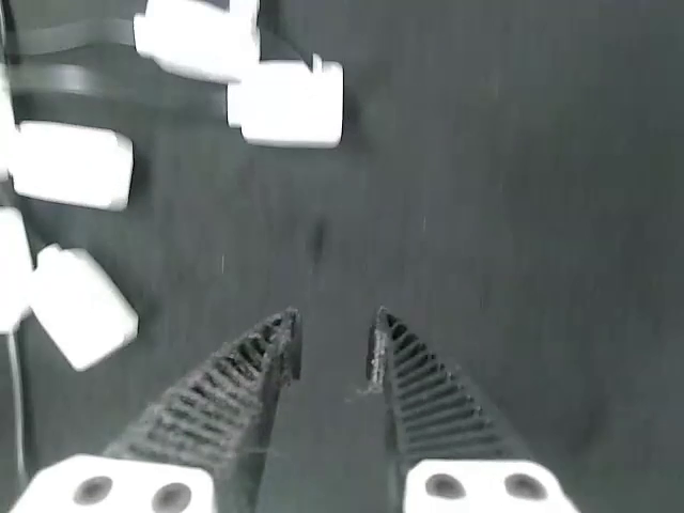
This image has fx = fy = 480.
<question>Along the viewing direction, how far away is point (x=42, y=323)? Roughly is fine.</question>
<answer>Looks like 0.25 metres.</answer>
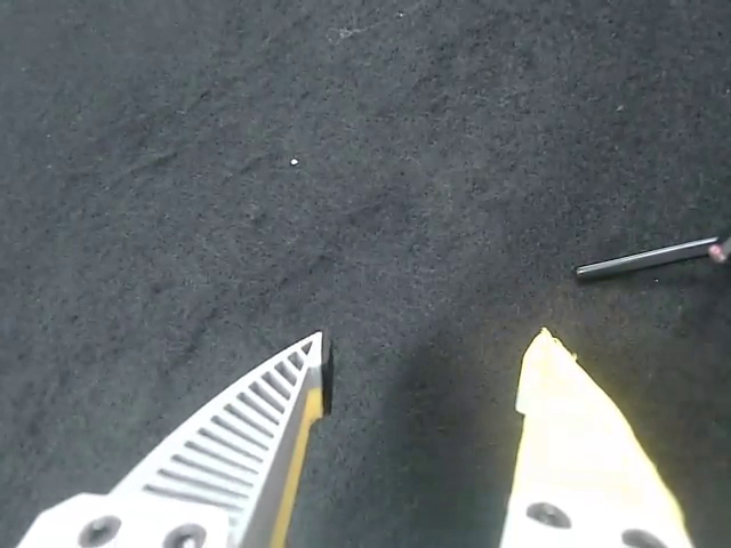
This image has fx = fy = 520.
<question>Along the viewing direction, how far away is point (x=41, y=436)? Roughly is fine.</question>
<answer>Looks like 0.16 metres.</answer>
